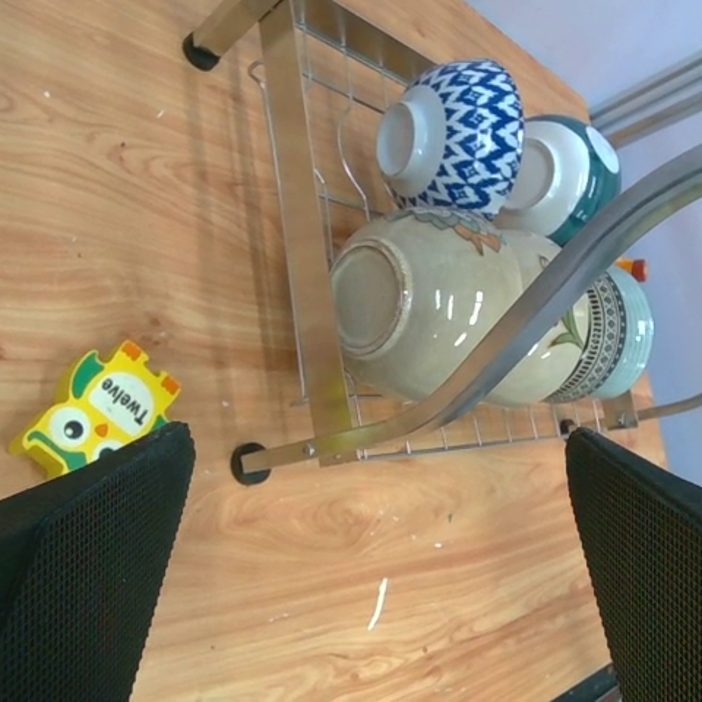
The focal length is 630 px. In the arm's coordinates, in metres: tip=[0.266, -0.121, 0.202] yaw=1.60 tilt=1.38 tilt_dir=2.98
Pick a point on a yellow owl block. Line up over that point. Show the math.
Yellow owl block: at (114, 398)
Where the gripper would land: (65, 525)
Offset right in the picture ≈ 0.003 m
Offset up in the picture ≈ 0.055 m
Picture right, in the arm's axes = (cos(yaw), sin(yaw)) = (cos(1.60), sin(1.60)) = (-0.029, 1.000)
Picture up, in the arm's axes = (-sin(yaw), cos(yaw)) = (-1.000, -0.029)
Move = offset right · picture right + offset up · picture up = 0.003 · (-0.029, 1.000) + 0.055 · (-1.000, -0.029) = (-0.055, 0.001) m
New position = tip + move = (0.266, -0.121) + (-0.055, 0.001) = (0.211, -0.120) m
Distance to move = √((-0.055)² + 0.001²) = 0.055 m
Lined up before the move (within 0.02 m)? 0.055 ≥ 0.02, so no
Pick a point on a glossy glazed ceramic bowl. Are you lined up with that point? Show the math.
Glossy glazed ceramic bowl: at (451, 127)
Where the gripper would land: (65, 525)
Offset right in the picture ≈ 0.129 m
Offset up in the picture ≈ 0.236 m
Picture right, in the arm's axes = (cos(yaw), sin(yaw)) = (cos(1.60), sin(1.60)) = (-0.029, 1.000)
Picture up, in the arm's axes = (-sin(yaw), cos(yaw)) = (-1.000, -0.029)
Move = offset right · picture right + offset up · picture up = 0.129 · (-0.029, 1.000) + 0.236 · (-1.000, -0.029) = (-0.240, 0.122) m
New position = tip + move = (0.266, -0.121) + (-0.240, 0.122) = (0.026, 0.001) m
Distance to move = √((-0.240)² + 0.122²) = 0.269 m
Lined up (within 0.02 m)? 0.269 ≥ 0.02, so no
